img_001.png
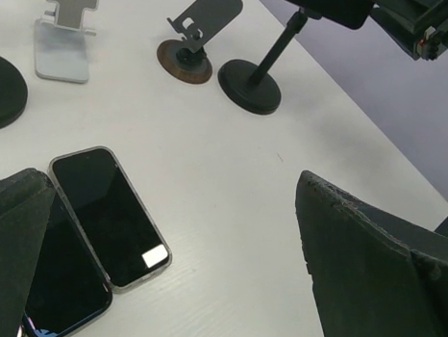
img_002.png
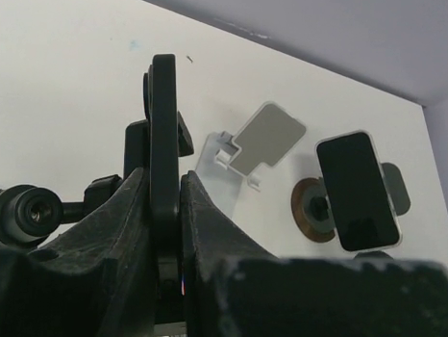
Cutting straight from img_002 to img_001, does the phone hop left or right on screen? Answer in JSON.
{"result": "left"}

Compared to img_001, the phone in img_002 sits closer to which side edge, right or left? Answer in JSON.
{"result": "right"}

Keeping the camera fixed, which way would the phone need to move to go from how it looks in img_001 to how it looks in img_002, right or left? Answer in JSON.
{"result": "right"}

